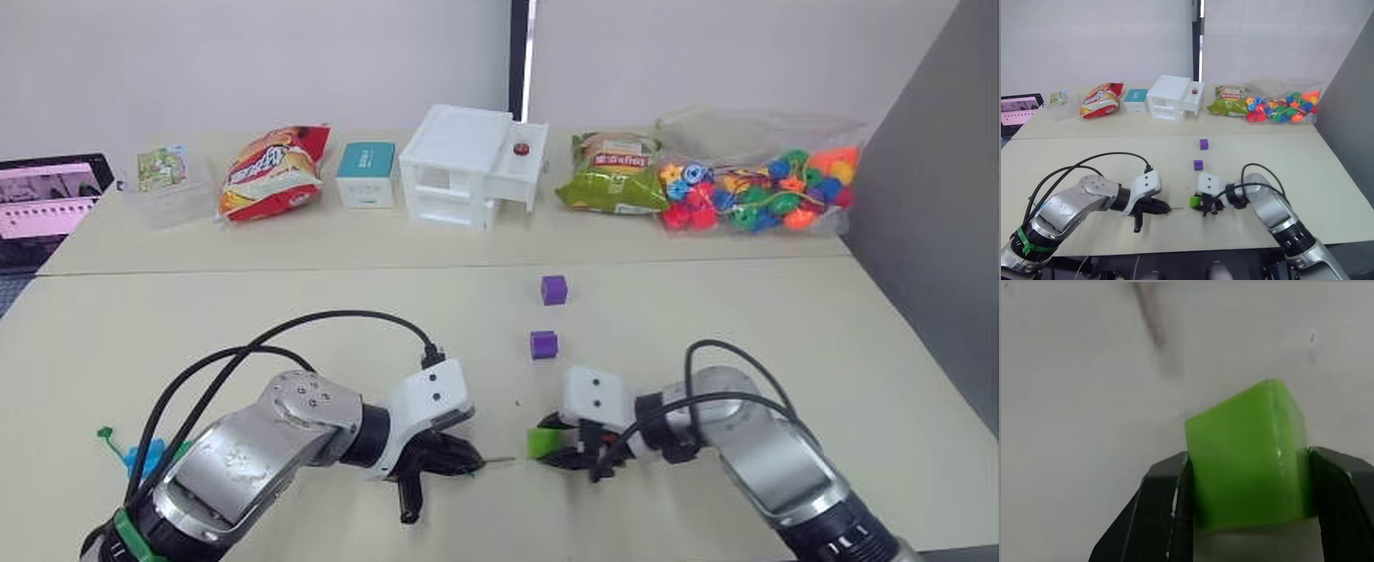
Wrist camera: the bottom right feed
[request] How much farther from the camera is the spot at pixel (x=1112, y=316) than the light green block seen at (x=1247, y=452) (metres)? Round it. Format: JSON
[reply] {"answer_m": 0.04}
[request] How much farther from the camera is the spot at pixel (x=1278, y=361) than the spot at pixel (x=1368, y=501) (metres)? Round it. Format: JSON
[reply] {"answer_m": 0.05}
[request] How much farther from the camera is the spot at pixel (x=1301, y=364) than the spot at pixel (x=1164, y=536) (metres)? Round it. Format: JSON
[reply] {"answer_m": 0.05}
[request] Work out how far the spot at pixel (x=1346, y=493) is from the camera's viewpoint. I need it in metres. Round it. Format: JSON
[reply] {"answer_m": 0.07}
[request] What is the depth value of the spot at pixel (x=1304, y=501) (metres)? Round it. Format: JSON
[reply] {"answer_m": 0.08}
